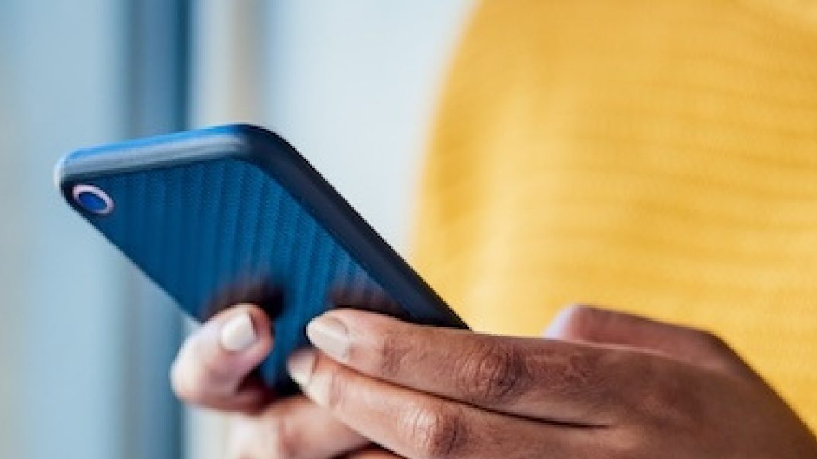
Operator: I want to know how far the smartphone near (243, 232) is from the camera. (Unit: centimeters)
Robot: 53.6 cm.
